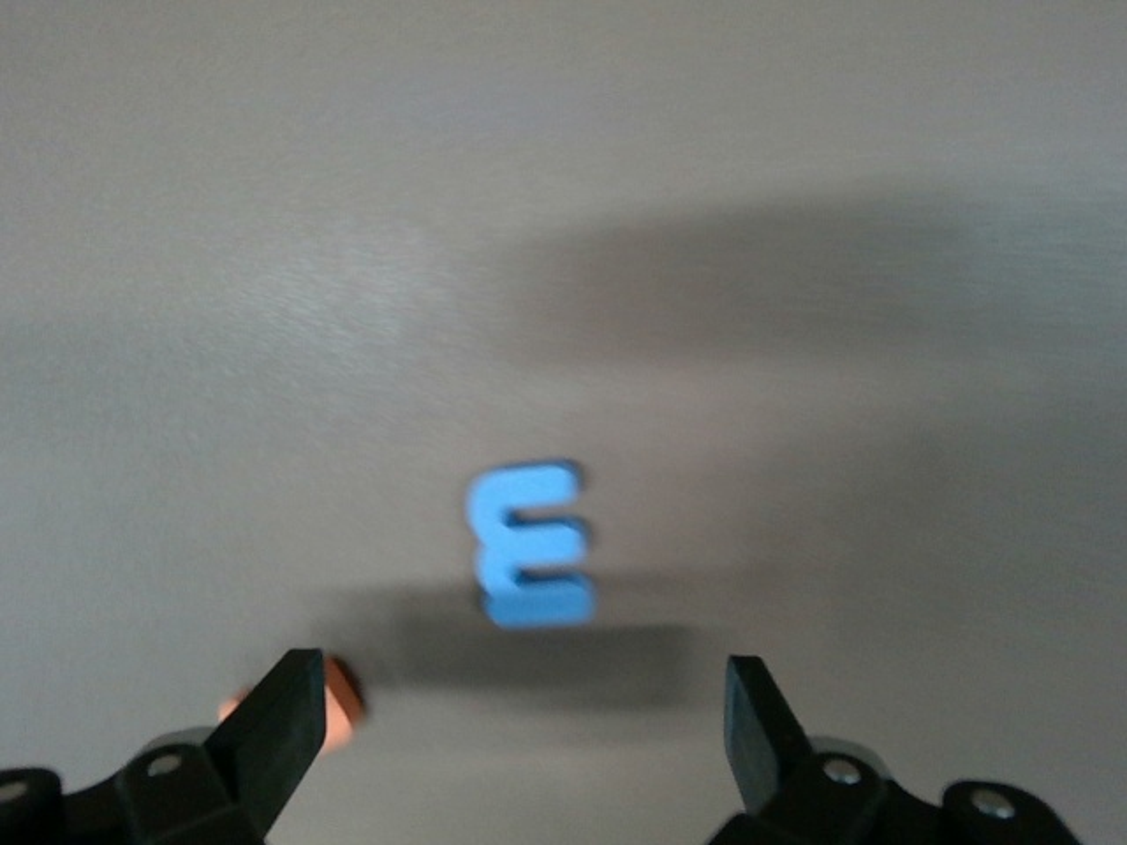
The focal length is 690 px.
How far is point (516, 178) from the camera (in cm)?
15.2
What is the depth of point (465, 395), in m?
0.162
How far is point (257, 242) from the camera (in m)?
0.160
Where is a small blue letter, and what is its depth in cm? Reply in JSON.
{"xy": [522, 599], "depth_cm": 16.2}
